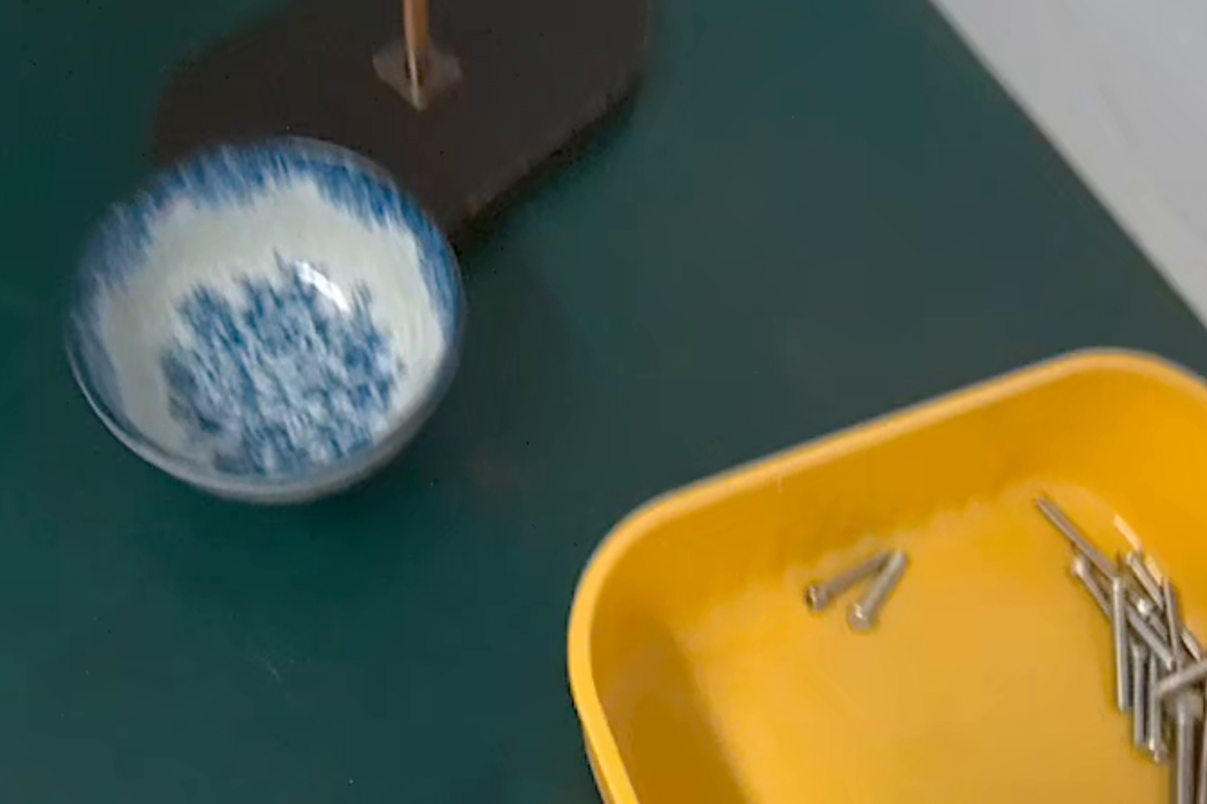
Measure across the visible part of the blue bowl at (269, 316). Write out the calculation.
Actual size ≈ 12.5 cm
Opposite edges: (117, 438), (418, 204)
Size in the image = √((418 − 117)² + (438 − 204)²) = 381 px
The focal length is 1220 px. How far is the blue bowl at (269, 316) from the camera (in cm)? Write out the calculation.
Depth = focal length × actual size / size in the image = 1220 × 12.5 / 381 = 40.0 cm
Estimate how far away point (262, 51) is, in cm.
50.4
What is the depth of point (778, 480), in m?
0.401
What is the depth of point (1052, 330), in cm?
52.4
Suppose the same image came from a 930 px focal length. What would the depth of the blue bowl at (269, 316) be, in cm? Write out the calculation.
Depth = focal length × actual size / size in the image = 930 × 12.5 / 381 = 30.5 cm
